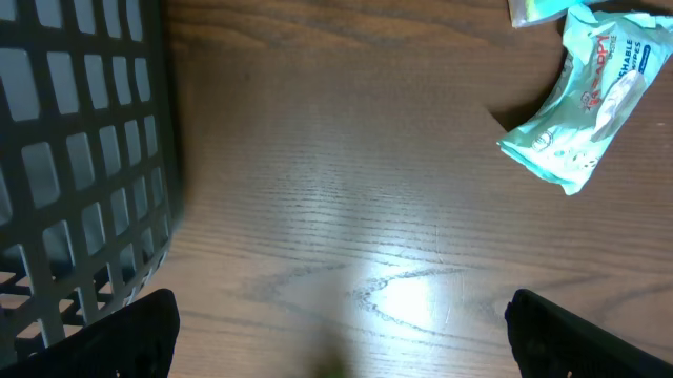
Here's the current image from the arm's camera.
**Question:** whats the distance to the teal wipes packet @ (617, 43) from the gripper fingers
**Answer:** roughly 22.6 cm

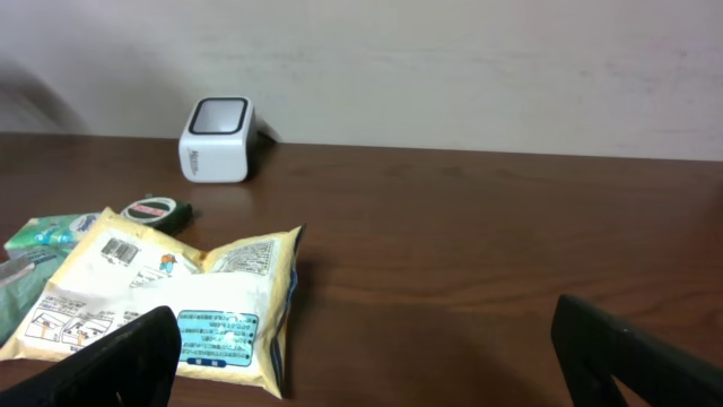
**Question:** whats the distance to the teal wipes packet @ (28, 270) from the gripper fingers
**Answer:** roughly 33.4 cm

